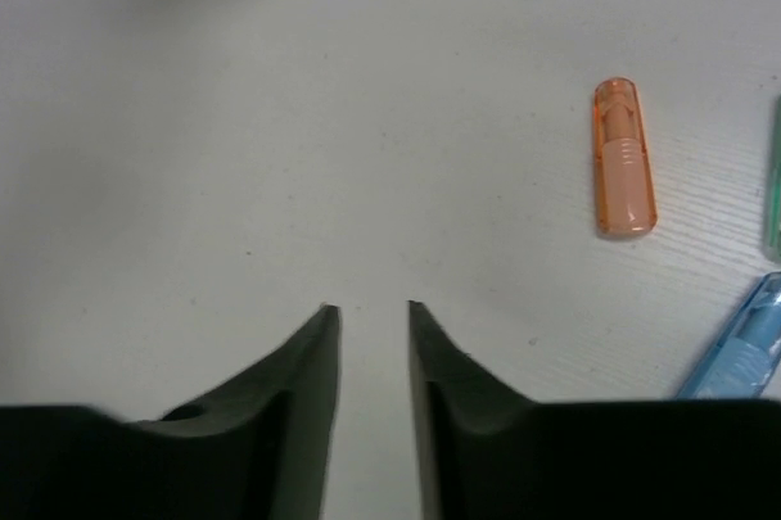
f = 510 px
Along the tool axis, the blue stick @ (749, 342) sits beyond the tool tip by 1 inch.
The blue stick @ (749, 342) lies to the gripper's right.
